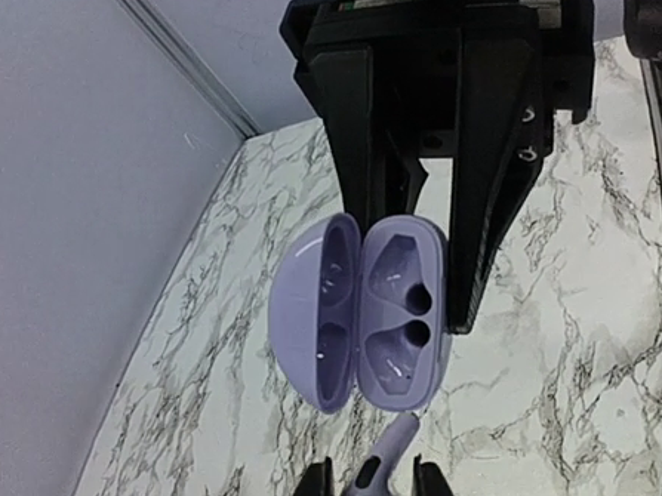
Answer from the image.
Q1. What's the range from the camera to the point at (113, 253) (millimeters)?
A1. 754

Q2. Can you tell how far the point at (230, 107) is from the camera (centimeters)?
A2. 94.1

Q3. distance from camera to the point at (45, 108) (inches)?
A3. 26.4

